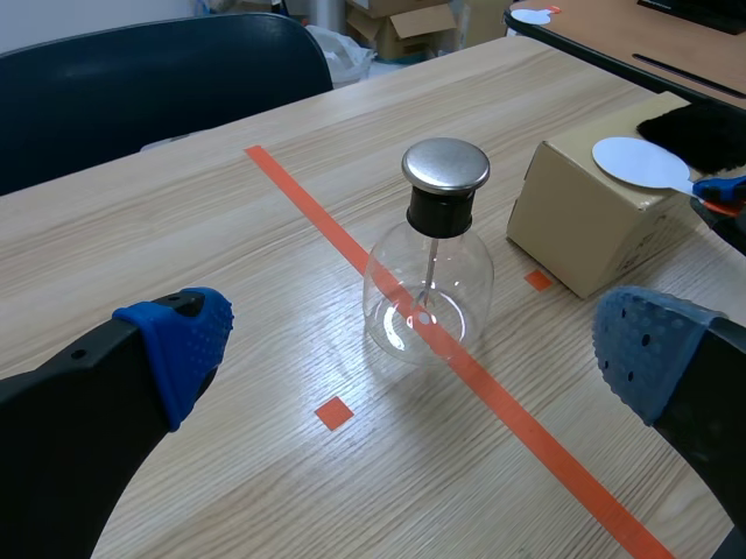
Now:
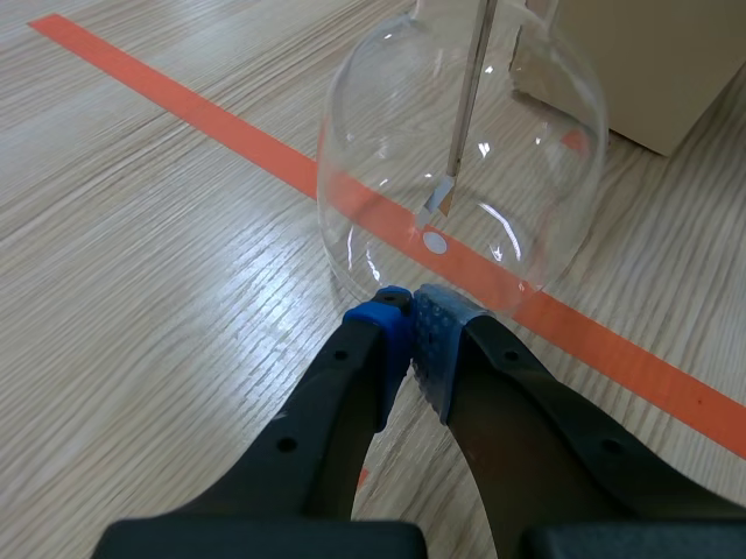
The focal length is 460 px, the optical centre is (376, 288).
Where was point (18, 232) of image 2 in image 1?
[223, 267]
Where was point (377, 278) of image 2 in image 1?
[386, 331]
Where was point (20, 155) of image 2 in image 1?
[230, 227]
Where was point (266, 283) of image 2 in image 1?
[332, 319]
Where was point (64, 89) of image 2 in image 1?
[256, 193]
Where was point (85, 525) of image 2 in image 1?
[232, 401]
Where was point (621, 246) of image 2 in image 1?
[528, 344]
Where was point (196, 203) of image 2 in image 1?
[308, 271]
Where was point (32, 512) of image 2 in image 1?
[213, 391]
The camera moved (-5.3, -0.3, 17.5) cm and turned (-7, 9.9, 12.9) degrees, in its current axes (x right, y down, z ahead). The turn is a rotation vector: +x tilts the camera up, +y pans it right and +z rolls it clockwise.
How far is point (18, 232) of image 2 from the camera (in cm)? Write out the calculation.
Same point in image 1: (223, 267)
Lens distortion: small
Corrected for the turn = (223, 267) rotated by (7, -9.9, -12.9) degrees = (120, 254)
Shift in x = 120 - 18 = 102 px
Pixels from centre = 120 - 376 = -256 px
Depth = (focal length × move right - pixels from centre × move ahead) / shift = (460 × (-5.3) - (-256) × 17.5) / 102 = (-2438 - (-4480)) / 102 = 2042 / 102 = 20.0 cm
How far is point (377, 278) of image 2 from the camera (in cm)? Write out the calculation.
Same point in image 1: (386, 331)
Lens distortion: small
Corrected for the turn = (386, 331) rotated by (7, -9.9, -12.9) degrees = (310, 281)
Shift in x = 310 - 377 = -67 px
Pixels from centre = 310 - 376 = -66 px
Depth = (focal length × move right - pixels from centre × move ahead) / shift = (460 × (-5.3) - (-66) × 17.5) / (-67) = (-2438 - (-1155)) / (-67) = -1283 / (-67) = 19.1 cm
